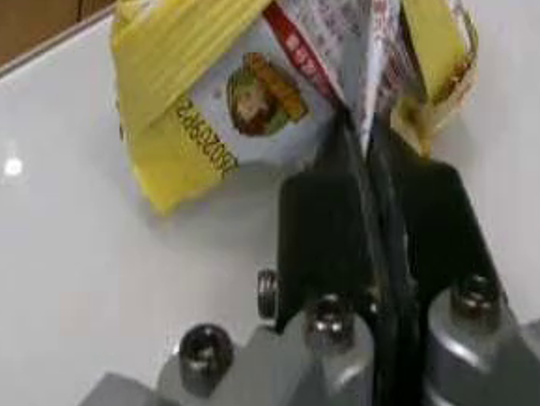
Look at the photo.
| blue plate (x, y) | No blue plate visible |
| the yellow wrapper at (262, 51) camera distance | 0.120 meters |
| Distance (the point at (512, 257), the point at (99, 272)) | 0.084 meters |
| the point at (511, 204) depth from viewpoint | 0.131 meters |
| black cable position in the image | Not in view |
